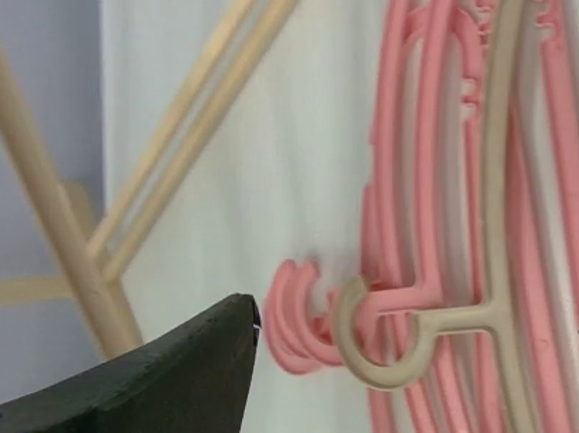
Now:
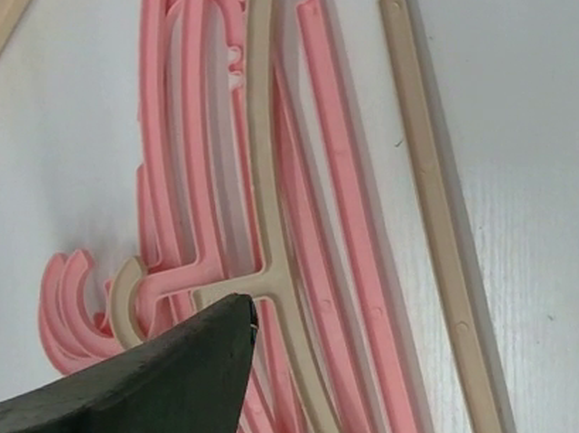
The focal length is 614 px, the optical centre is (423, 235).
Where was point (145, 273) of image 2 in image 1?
[367, 290]
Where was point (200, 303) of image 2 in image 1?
[418, 325]
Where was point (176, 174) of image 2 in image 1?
[401, 197]
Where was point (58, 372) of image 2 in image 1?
[277, 364]
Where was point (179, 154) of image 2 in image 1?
[406, 179]
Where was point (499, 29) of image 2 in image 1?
out of view
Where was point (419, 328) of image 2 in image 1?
out of view
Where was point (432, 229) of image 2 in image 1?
out of view
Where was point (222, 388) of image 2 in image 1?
on the gripper
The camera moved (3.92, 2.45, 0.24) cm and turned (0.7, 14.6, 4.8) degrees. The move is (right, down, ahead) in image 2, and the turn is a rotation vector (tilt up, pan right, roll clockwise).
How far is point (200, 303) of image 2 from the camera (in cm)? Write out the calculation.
Same point in image 1: (418, 325)
Lens distortion: small
With the camera's turn undone = (418, 325) rotated by (-0.7, -14.6, -4.8) degrees = (266, 343)
Disparity in x = 266 - 200 = 66 px
Pixels from centre = 266 - 423 = -157 px
Depth = (focal length * move right - pixels from centre * move ahead) / disparity = (614 * 3.92 - (-157) * 0.24) / 66 = (2406.88 - (-37.68)) / 66 = 2444.56 / 66 = 37.0 cm
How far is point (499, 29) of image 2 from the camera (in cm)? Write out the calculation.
Same point in image 1: out of view, so can't triangulate
Depth ~ 30.5 cm
